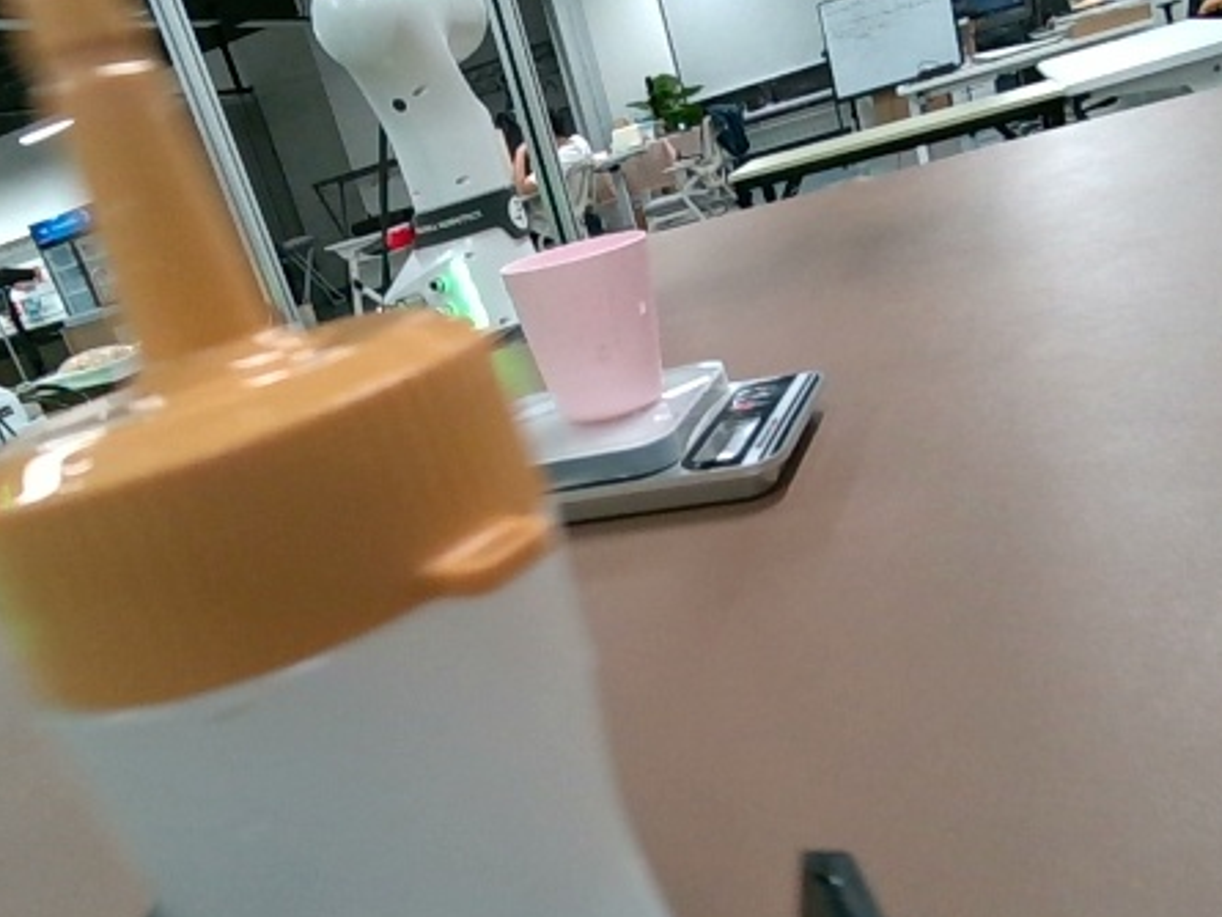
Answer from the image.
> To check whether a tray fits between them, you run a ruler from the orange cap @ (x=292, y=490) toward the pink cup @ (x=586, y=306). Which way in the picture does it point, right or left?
right
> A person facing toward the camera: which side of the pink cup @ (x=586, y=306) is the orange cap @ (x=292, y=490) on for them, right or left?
right
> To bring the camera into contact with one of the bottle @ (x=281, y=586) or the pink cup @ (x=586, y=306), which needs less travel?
the bottle
